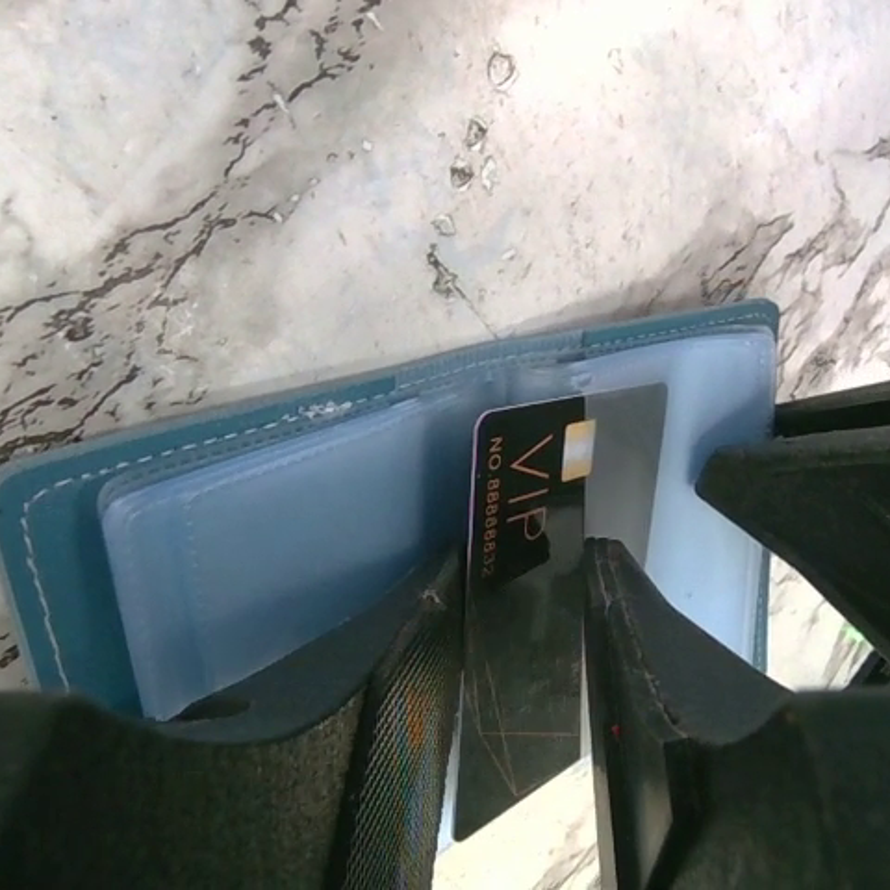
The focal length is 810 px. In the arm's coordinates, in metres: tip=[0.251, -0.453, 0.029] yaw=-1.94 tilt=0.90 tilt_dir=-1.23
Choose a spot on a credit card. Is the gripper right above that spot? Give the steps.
Credit card: at (564, 449)
Spot straight below the gripper: (524, 555)
Error right in the image ≈ 0.008 m
Error up in the image ≈ 0.019 m
Image right, in the arm's axes = (cos(yaw), sin(yaw)) = (cos(-1.94), sin(-1.94)) = (-0.361, -0.933)
Image up, in the arm's axes = (-sin(yaw), cos(yaw)) = (0.933, -0.361)
Move = error right · image right + error up · image up = 0.008 · (-0.361, -0.933) + 0.019 · (0.933, -0.361) = (0.015, -0.014) m
Goal = tip + move = (0.251, -0.453) + (0.015, -0.014) = (0.266, -0.467) m
Length of the move = √(0.015² + (-0.014)²) = 0.021 m
Lined up (within 0.02 m)? 0.021 ≥ 0.02, so no
